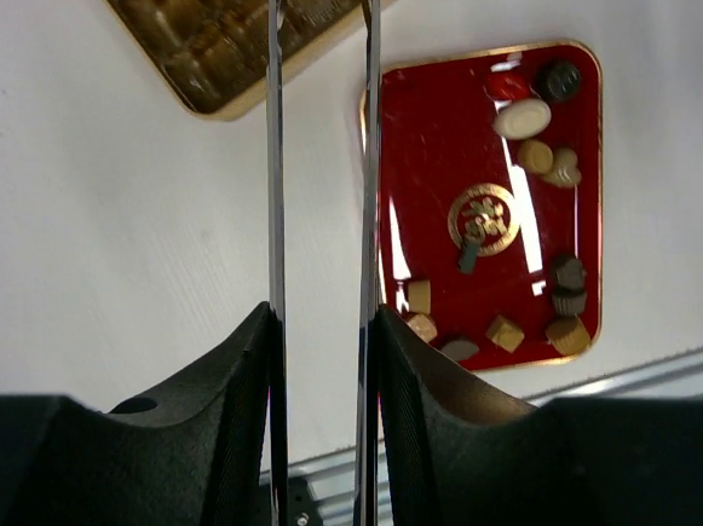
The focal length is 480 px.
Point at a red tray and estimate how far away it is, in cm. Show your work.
Pixel: (444, 156)
Endpoints: (490, 51), (490, 368)
Apparent size = 368 − 51 = 317 px
Actual size ≈ 23.7 cm
Depth = focal length × actual size ÷ apparent size = 480 × 23.7 ÷ 317 = 35.9 cm
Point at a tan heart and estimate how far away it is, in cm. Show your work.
Pixel: (565, 174)
Endpoints: (557, 186), (574, 153)
Apparent size = √((574 − 557)² + (186 − 153)²) = 37 px
Actual size ≈ 2.6 cm
Depth = focal length × actual size ÷ apparent size = 480 × 2.6 ÷ 37 = 33.7 cm
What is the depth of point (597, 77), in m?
0.322
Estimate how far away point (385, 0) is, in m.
0.301
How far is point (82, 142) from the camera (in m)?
0.346
